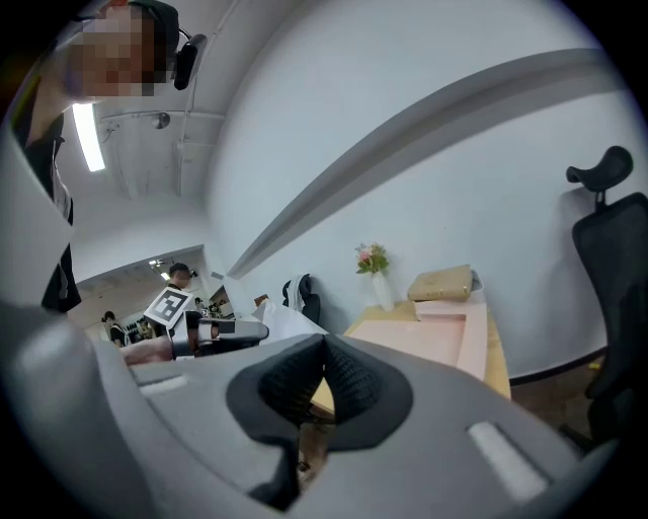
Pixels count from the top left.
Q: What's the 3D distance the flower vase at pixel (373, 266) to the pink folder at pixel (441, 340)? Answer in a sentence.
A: I get 0.431 m.
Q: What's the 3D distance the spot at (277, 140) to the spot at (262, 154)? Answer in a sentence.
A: I get 0.218 m.
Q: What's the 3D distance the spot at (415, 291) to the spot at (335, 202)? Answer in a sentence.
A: I get 0.662 m.
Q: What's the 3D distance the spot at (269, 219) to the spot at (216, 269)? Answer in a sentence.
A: I get 2.519 m.
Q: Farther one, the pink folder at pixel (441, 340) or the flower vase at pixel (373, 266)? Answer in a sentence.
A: The flower vase sits farther back.
